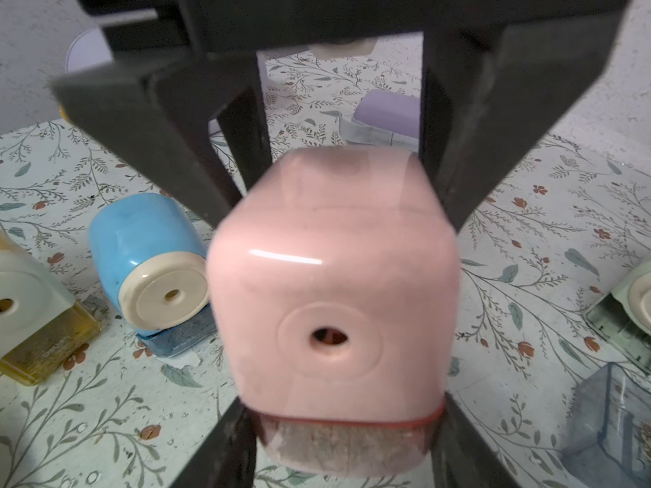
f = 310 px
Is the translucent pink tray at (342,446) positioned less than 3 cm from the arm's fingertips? Yep
